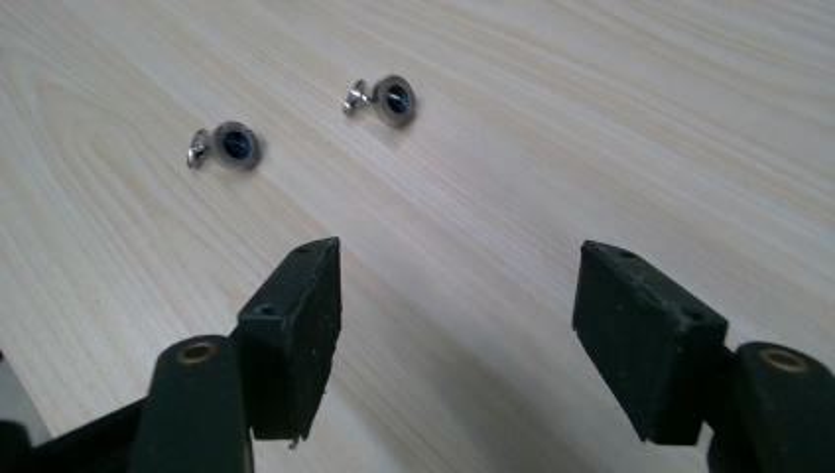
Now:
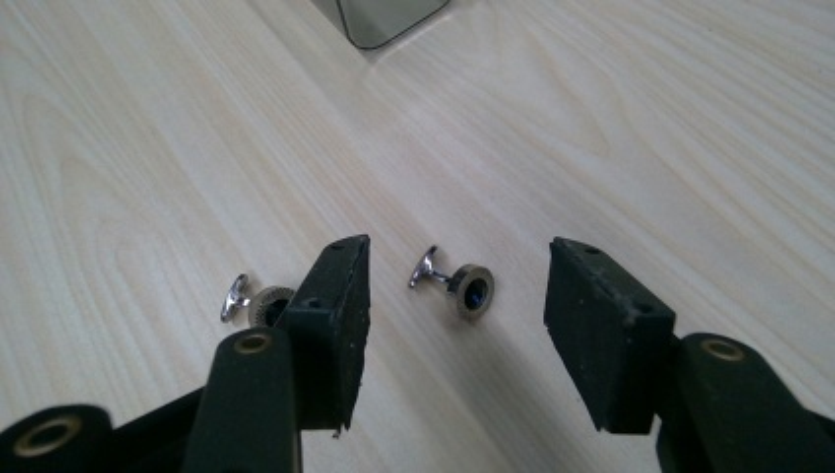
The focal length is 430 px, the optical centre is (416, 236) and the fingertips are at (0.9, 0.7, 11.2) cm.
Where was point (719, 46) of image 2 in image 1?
out of view
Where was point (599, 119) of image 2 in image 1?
out of view
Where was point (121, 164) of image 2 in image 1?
[90, 81]
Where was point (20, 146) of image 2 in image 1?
[0, 84]
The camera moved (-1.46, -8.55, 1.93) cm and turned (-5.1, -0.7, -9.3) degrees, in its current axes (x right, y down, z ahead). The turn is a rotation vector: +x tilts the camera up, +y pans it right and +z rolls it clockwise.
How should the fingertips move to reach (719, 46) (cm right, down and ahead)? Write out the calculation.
Match in image 1: out of view, so can't triangulate
Depth ≈ 17.9 cm
Right of the camera ≈ 12.8 cm
Down from the camera ≈ -8.0 cm
Offset = (right, down, depth) − fingertips = (12.8, -8.0, 17.9) − (0.9, 0.7, 11.2) = (11.9, -8.7, 6.7) cm
Between the fingers? no
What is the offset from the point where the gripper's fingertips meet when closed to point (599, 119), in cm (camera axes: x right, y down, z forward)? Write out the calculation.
Match in image 1: out of view, so can't triangulate
Depth ≈ 17.0 cm
Right of the camera = (x − centre x) × depth / focal length = (599 − 416) × 17.0 / 430 = 7.2 cm
Down from the camera = (y − centre y) × depth / focal length = (119 − 236) × 17.0 / 430 = -4.6 cm
Offset = (right, down, depth) − fingertips = (7.2, -4.6, 17.0) − (0.9, 0.7, 11.2) = (6.3, -5.3, 5.8) cm
Between the fingers? no
